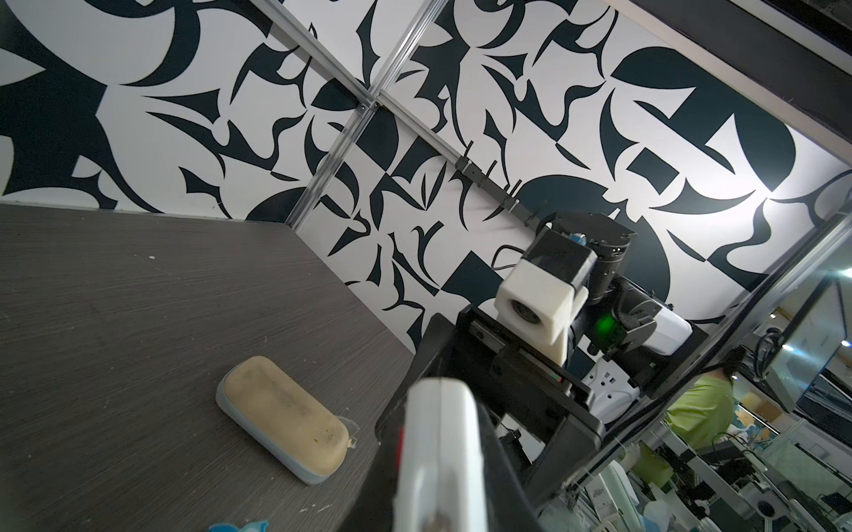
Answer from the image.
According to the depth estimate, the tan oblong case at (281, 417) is 0.367 metres from the camera.
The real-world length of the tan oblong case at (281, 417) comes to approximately 0.179 metres.
